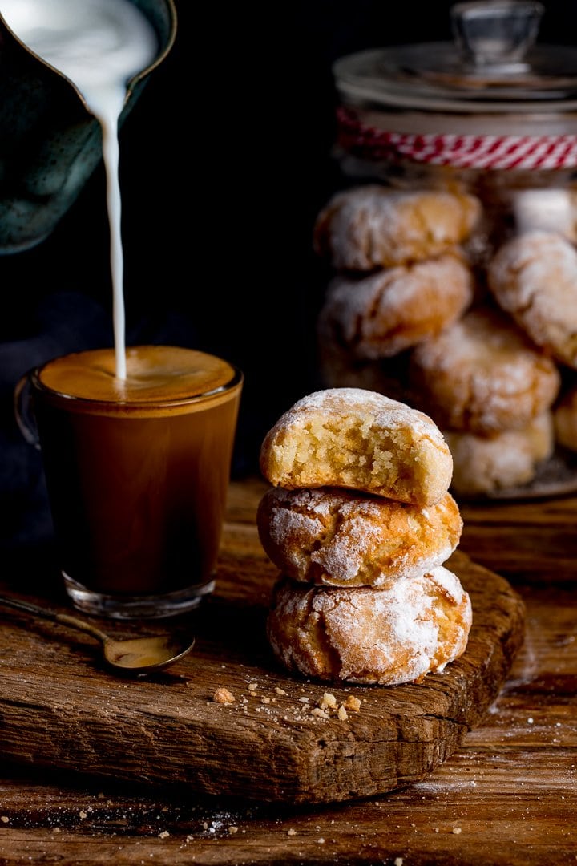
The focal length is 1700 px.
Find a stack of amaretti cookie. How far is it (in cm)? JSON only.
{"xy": [361, 540], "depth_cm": 44.5}
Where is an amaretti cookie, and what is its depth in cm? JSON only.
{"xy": [370, 628], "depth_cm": 45.0}
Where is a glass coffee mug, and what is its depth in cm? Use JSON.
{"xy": [136, 473], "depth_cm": 49.0}
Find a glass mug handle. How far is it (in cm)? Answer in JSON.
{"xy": [26, 410], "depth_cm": 54.5}
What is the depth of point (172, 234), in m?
0.69
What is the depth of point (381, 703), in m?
0.45
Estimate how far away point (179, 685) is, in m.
0.46
